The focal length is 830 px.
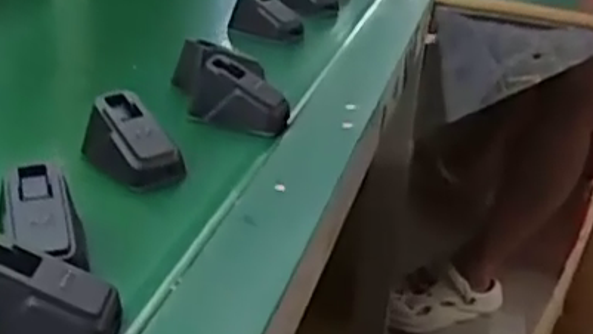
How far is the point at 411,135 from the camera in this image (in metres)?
1.015

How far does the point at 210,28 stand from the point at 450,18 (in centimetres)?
33.8

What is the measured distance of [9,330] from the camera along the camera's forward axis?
35.8 cm

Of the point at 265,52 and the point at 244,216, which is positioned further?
the point at 265,52

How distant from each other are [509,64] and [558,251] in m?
0.755

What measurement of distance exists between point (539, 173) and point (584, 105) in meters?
0.155

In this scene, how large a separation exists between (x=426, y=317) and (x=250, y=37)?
2.876 feet

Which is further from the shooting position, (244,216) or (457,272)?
(457,272)

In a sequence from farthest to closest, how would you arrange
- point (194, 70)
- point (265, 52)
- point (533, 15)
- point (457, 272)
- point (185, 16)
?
point (457, 272), point (185, 16), point (533, 15), point (265, 52), point (194, 70)

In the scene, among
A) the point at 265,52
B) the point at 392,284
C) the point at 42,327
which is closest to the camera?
the point at 42,327

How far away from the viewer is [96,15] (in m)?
1.147

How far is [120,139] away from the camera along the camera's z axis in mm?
510

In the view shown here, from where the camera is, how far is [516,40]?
93.1 cm

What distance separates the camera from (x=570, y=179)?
4.738 ft

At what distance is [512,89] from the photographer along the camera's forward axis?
0.981 m

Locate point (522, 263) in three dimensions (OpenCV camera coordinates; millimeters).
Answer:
(437, 187, 1598)

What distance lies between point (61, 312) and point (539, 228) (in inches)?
50.49

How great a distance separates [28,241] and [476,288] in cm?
125.5

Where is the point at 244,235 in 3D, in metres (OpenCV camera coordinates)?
(-0.029, 0.038, 0.457)

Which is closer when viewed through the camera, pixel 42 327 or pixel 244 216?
pixel 42 327

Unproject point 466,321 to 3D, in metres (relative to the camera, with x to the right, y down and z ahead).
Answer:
(0.316, 0.287, 1.537)

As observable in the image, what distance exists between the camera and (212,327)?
400mm

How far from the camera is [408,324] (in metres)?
1.517
